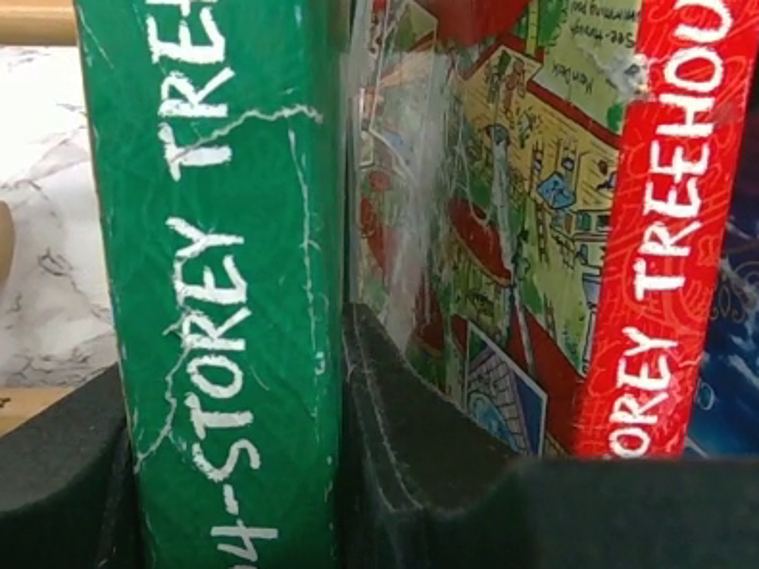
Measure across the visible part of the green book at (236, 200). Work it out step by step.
Actual span ≈ 2.3 cm
Opposite edges: (101, 213), (341, 190)
Span in pixels = √((341 − 101)² + (213 − 190)²) = 241 px
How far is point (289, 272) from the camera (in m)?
0.079
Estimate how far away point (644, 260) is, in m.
0.099
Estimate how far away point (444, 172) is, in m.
0.163
